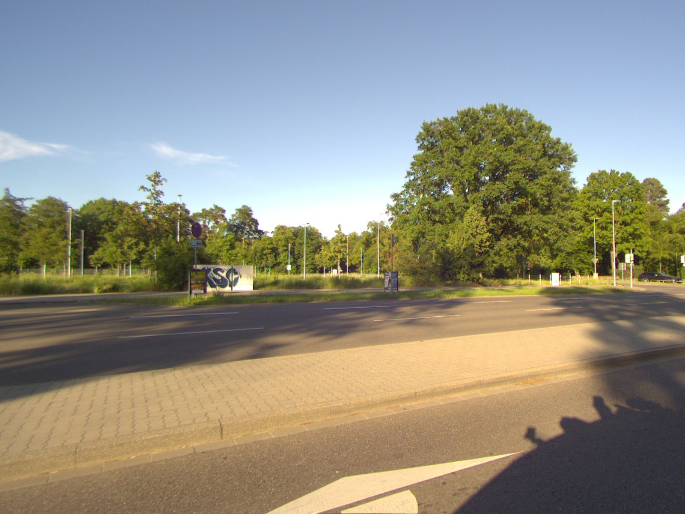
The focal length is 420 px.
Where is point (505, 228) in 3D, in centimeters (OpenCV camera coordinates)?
(2193, -368, 5523)

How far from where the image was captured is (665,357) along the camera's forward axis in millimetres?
6340

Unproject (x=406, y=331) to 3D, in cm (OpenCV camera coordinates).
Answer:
(139, 153, 896)

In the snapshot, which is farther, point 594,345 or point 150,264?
point 150,264

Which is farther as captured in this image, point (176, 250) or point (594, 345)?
point (176, 250)

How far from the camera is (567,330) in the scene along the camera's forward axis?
26.3 feet

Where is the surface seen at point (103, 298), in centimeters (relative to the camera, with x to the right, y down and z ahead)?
(-892, 151, 1648)

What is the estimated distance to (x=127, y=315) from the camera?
11544 mm

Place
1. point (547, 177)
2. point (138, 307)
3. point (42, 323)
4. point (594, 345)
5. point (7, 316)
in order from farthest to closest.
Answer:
point (547, 177) > point (138, 307) > point (7, 316) > point (42, 323) > point (594, 345)

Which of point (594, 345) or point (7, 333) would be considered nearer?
point (594, 345)

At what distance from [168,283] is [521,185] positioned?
36.1 m

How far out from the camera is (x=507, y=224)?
51042mm

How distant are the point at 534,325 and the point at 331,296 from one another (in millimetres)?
10834

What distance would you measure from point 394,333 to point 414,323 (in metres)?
1.55

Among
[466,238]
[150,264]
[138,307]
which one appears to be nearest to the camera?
[138,307]

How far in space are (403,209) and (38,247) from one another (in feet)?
121

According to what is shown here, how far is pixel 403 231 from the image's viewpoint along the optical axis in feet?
153

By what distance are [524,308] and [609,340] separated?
6.55 m

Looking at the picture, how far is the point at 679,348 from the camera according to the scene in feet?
22.9

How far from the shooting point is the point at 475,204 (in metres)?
42.3

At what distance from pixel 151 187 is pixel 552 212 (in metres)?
38.2

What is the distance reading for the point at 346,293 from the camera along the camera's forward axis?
65.3ft

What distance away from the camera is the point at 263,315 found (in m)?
11.5
